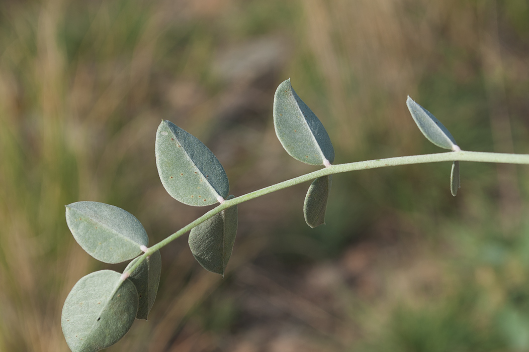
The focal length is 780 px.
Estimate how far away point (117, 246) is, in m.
0.109
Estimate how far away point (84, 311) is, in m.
0.103
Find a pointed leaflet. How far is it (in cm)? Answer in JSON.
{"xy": [300, 128], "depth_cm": 12.1}
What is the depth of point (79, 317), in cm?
10.3
